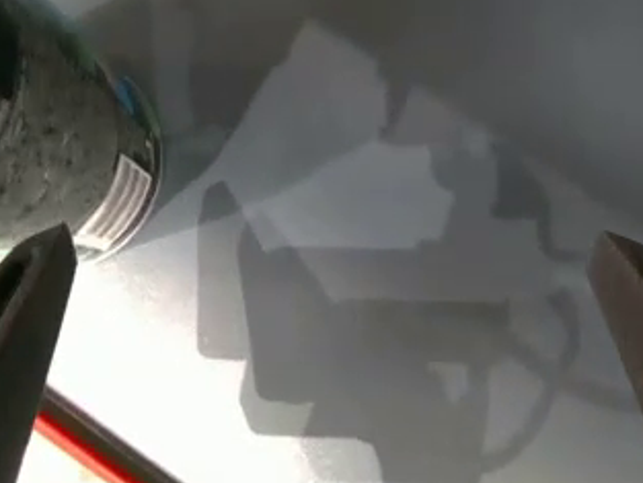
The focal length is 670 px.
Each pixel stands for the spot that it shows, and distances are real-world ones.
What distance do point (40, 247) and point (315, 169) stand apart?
0.121 meters

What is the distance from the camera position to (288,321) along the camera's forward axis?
8.41 inches

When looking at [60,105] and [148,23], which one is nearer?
[60,105]

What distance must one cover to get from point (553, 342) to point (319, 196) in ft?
0.289

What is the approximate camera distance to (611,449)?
0.210 meters

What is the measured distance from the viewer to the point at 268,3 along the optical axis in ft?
0.756

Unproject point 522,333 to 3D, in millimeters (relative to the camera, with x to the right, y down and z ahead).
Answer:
(64, 30, 215)

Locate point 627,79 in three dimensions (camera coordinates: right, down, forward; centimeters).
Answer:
(10.2, -5.4, 23.0)

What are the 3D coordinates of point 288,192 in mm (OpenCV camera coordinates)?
(-11, -16, 220)

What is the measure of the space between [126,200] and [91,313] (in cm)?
4.7

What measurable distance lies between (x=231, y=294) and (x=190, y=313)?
0.047 feet

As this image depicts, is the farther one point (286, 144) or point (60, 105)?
point (286, 144)

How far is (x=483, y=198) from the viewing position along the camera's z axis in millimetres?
222

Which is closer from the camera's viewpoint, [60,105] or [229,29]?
[60,105]

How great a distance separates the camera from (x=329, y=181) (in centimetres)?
22.1

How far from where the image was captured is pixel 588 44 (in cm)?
23.1

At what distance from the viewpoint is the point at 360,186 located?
0.727 ft

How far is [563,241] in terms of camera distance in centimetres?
22.0

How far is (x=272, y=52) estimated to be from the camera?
22.8cm

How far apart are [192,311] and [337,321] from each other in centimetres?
4.7

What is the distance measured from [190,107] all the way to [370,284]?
8.4 centimetres
